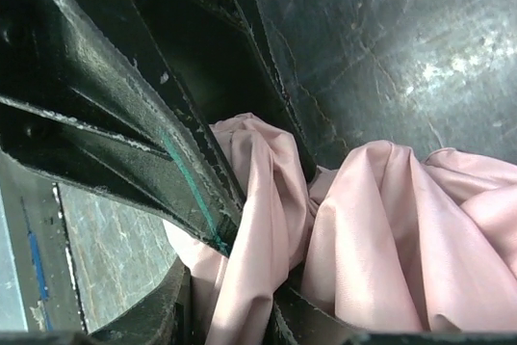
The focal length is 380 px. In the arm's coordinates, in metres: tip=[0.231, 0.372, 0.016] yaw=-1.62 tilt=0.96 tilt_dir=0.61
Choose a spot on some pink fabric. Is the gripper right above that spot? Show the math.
Pink fabric: at (412, 246)
Where the gripper would land: (245, 255)
Error right in the picture ~ 0.071 m
Error up in the picture ~ 0.021 m
Picture right, in the arm's axes = (cos(yaw), sin(yaw)) = (cos(-1.62), sin(-1.62)) = (-0.049, -0.999)
Picture up, in the arm's axes = (-sin(yaw), cos(yaw)) = (0.999, -0.049)
Move = error right * picture right + error up * picture up = 0.071 * (-0.049, -0.999) + 0.021 * (0.999, -0.049) = (0.018, -0.072) m
Target = tip + move = (0.231, 0.372) + (0.018, -0.072) = (0.249, 0.300) m
Distance to move = sqrt(0.018**2 + (-0.072)**2) = 0.074 m
Lined up (within 0.02 m)? 0.074 >= 0.02, so no
